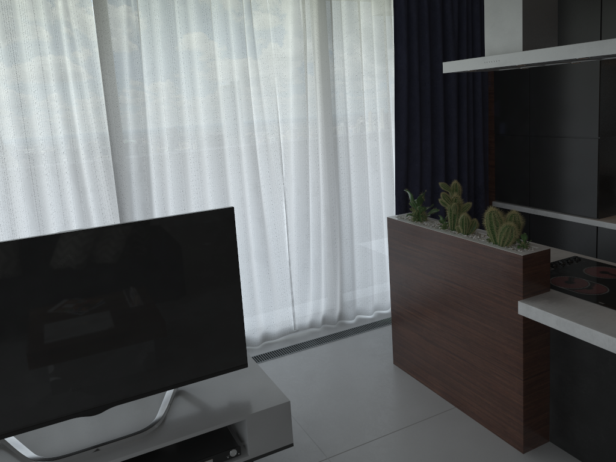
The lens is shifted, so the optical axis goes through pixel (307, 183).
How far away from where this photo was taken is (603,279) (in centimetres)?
254

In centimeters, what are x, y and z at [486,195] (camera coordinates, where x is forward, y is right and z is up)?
(454, 152, -10)

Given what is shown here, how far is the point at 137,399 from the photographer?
7.33 ft

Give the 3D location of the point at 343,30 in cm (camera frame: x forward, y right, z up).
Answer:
(385, 26, 111)

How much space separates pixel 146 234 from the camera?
203 cm

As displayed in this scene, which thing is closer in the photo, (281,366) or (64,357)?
(64,357)

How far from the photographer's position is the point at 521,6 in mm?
2571

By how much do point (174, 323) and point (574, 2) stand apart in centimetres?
331

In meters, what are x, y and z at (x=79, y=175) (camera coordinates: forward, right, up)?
(3.11, -1.34, 0.04)

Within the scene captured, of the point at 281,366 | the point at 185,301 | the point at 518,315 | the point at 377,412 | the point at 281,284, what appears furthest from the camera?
the point at 281,284

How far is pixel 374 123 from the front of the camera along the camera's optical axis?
13.1ft

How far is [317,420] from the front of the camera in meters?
2.86

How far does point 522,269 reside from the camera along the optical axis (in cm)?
235

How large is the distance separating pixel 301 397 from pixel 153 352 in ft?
4.23

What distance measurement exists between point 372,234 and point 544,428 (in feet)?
6.20

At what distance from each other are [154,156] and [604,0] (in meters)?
3.05

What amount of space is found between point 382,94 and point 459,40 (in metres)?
0.83

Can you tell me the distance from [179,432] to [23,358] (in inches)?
24.5

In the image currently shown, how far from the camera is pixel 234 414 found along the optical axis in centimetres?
208

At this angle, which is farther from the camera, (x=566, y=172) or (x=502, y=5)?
(x=566, y=172)

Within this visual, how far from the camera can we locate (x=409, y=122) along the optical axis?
4118 mm

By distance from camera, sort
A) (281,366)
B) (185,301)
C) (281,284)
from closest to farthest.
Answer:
(185,301), (281,366), (281,284)

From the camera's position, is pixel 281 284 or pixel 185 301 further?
pixel 281 284
